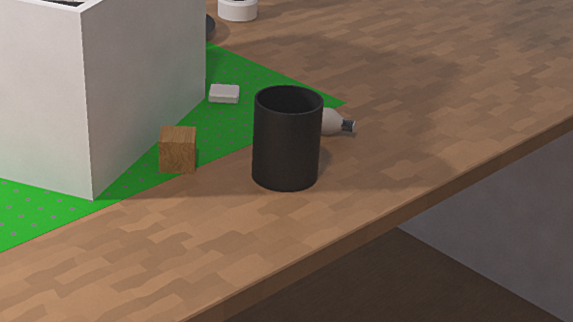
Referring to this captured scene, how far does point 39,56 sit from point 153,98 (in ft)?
0.607

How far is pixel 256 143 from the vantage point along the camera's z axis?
1.023 m

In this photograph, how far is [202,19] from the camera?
117.5 centimetres

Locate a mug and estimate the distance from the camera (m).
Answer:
(286,137), 0.995 m

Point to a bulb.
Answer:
(335, 122)

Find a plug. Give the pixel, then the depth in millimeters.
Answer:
[224, 93], 1224 millimeters

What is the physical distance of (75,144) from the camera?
0.964 meters

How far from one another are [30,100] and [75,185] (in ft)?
0.346

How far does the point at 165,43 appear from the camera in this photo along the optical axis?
1081 mm

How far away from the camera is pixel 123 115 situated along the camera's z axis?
3.341 feet

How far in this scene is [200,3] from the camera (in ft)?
3.797

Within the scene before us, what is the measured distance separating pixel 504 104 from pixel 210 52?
460 millimetres

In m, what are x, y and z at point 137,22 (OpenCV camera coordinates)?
(-0.167, -0.156, 1.004)

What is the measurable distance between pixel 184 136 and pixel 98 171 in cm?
11.3

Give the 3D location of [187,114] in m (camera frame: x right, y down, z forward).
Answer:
(-0.133, -0.062, 1.191)

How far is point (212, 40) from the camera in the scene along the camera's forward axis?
4.694 ft

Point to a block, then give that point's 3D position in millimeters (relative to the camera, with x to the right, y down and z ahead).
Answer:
(177, 149), at (-128, -14, 1039)

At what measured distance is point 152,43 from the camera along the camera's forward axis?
104.9 cm
